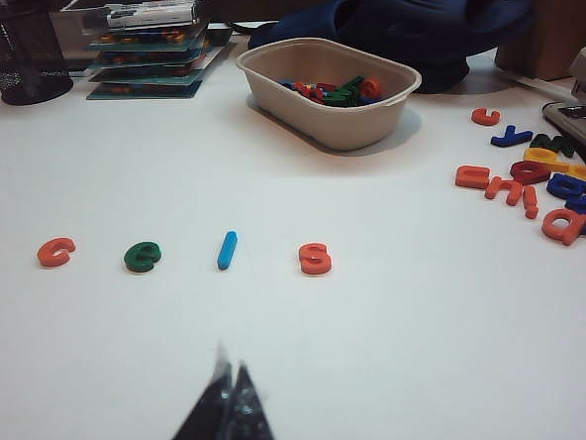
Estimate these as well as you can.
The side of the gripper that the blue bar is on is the left.
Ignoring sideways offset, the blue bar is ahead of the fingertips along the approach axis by 17 cm.
